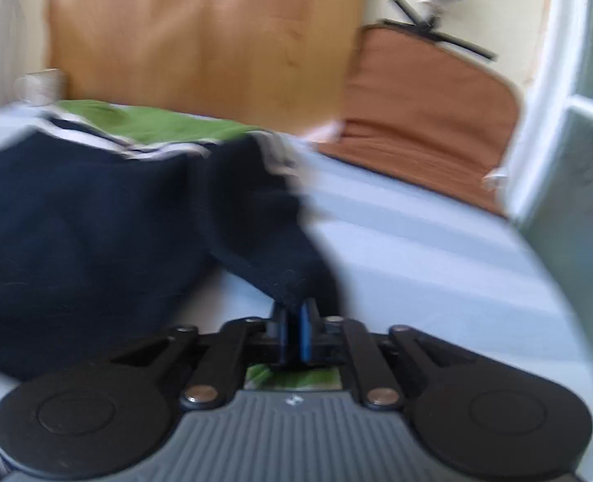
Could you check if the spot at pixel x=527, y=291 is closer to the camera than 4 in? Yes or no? No.
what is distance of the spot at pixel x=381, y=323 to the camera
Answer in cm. 16.6 cm.
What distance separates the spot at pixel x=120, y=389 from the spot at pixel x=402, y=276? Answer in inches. 7.5 in.
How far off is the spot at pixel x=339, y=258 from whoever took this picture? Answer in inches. 8.3 in.
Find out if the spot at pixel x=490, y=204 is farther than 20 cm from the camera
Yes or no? Yes.
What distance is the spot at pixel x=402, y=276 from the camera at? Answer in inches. 8.2 in.
